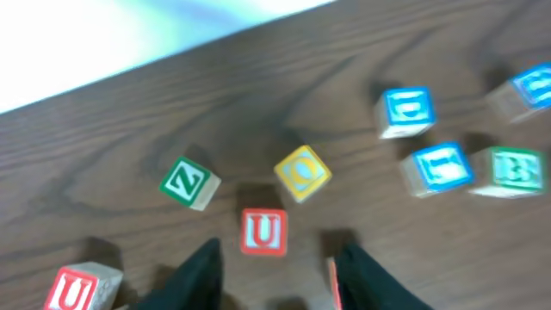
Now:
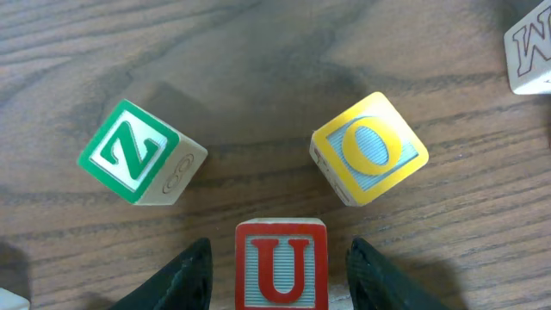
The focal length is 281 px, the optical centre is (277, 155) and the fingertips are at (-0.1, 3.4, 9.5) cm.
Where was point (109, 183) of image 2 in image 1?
[176, 198]
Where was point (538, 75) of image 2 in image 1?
[385, 130]
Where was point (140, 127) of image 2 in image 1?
[189, 168]
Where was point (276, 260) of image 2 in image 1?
[261, 225]
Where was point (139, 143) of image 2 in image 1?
[189, 176]
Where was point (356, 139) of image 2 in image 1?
[296, 167]
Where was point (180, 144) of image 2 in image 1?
[210, 175]
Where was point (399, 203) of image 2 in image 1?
[321, 199]
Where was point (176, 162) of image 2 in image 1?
[208, 185]
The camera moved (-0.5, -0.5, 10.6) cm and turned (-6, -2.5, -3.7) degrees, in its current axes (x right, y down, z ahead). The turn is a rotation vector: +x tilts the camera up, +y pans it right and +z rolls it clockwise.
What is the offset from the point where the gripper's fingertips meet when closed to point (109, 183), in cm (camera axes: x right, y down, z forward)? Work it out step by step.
Same point in image 1: (176, 198)
Lens distortion: small
With the camera's turn undone = (176, 198) rotated by (6, 2.5, 3.7) degrees = (189, 162)
Parallax in x = 189 − 109 = 80 px
Pixels from centre = 189 − 277 = -88 px
Depth = (focal length × move right − pixels from centre × move ahead) / parallax = (281 × (-0.5) − (-88) × 10.6) / 80 = (-140.5 − (-932.8)) / 80 = 792.3 / 80 = 9.9 cm
Right of the camera = (x − centre x) × depth / focal length = (109 − 277) × 9.9 / 281 = -5.9 cm
Down from the camera = (y − centre y) × depth / focal length = (183 − 155) × 9.9 / 281 = 1.0 cm
Offset = (right, down, depth) − fingertips = (-5.9, 1.0, 9.9) − (-0.1, 3.4, 9.5) = (-5.8, -2.4, 0.4) cm
Between the fingers? no
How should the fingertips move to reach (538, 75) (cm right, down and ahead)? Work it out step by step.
Same point in image 1: (385, 130)
Lens distortion: small
With the camera's turn undone = (385, 130) rotated by (6, 2.5, 3.7) degrees = (403, 107)
Parallax in x = 403 − 538 = -135 px
Pixels from centre = 403 − 277 = 126 px
Depth = (focal length × move right − pixels from centre × move ahead) / parallax = (281 × (-0.5) − 126 × 10.6) / (-135) = (-140.5 − 1335.6) / (-135) = -1476.1 / (-135) = 10.9 cm
Right of the camera ≈ 10.3 cm
Down from the camera ≈ -3.2 cm
Offset = (right, down, depth) − fingertips = (10.3, -3.2, 10.9) − (-0.1, 3.4, 9.5) = (10.4, -6.6, 1.4) cm
Between the fingers? no
